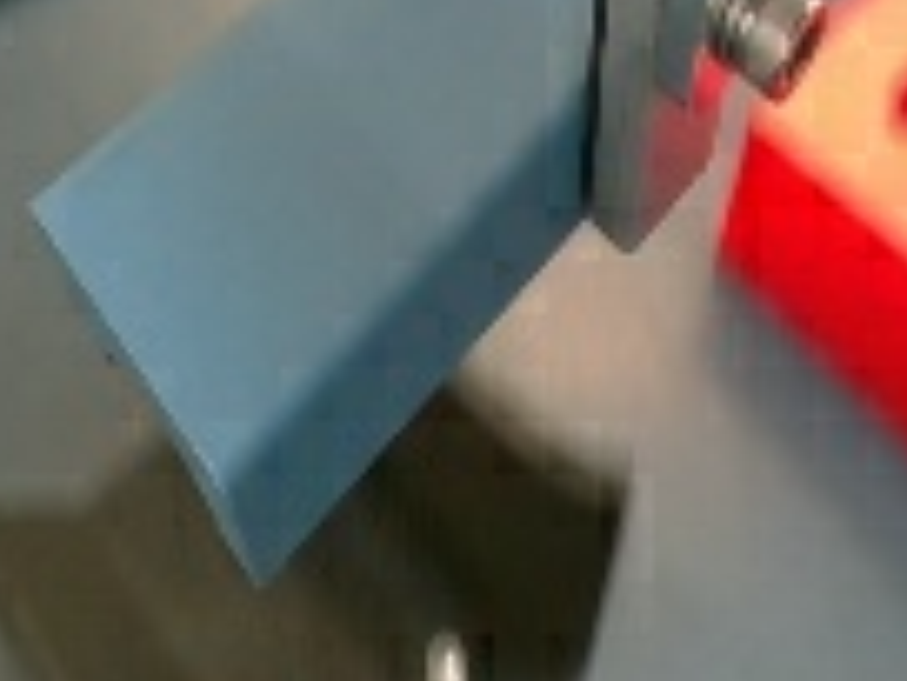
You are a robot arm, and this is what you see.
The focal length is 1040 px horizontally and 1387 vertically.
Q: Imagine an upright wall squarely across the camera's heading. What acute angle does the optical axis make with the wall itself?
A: 36°
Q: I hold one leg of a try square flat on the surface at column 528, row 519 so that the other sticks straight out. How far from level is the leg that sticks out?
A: 0°
